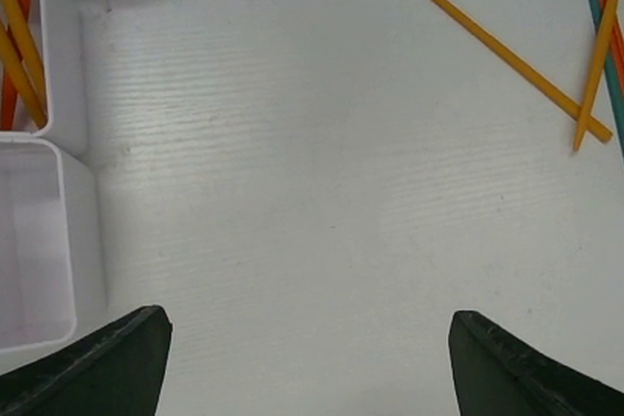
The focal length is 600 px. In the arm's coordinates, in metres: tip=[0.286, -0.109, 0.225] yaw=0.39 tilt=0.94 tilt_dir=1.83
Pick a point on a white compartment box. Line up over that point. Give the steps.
White compartment box: at (61, 182)
Where the gripper would land: (261, 296)
Error right in the image ≈ -0.095 m
Error up in the image ≈ 0.054 m
Image right, in the arm's axes = (cos(yaw), sin(yaw)) = (cos(0.39), sin(0.39)) = (0.925, 0.380)
Image up, in the arm's axes = (-sin(yaw), cos(yaw)) = (-0.380, 0.925)
Move = error right × image right + error up × image up = -0.095 × (0.925, 0.380) + 0.054 × (-0.380, 0.925) = (-0.108, 0.014) m
Goal = tip + move = (0.286, -0.109) + (-0.108, 0.014) = (0.178, -0.095) m
Length of the move = √((-0.108)² + 0.014²) = 0.109 m
Lined up before the move (within 0.02 m)? 0.109 ≥ 0.02, so no
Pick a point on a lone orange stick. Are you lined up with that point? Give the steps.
Lone orange stick: at (490, 37)
Where the gripper would land: (261, 296)
Error right in the image ≈ 0.140 m
Error up in the image ≈ 0.161 m
Image right, in the arm's axes = (cos(yaw), sin(yaw)) = (cos(0.39), sin(0.39)) = (0.925, 0.380)
Image up, in the arm's axes = (-sin(yaw), cos(yaw)) = (-0.380, 0.925)
Move = error right × image right + error up × image up = 0.140 × (0.925, 0.380) + 0.161 × (-0.380, 0.925) = (0.068, 0.202) m
Goal = tip + move = (0.286, -0.109) + (0.068, 0.202) = (0.354, 0.093) m
Length of the move = √(0.068² + 0.202²) = 0.213 m
Lined up (within 0.02 m)? 0.213 ≥ 0.02, so no
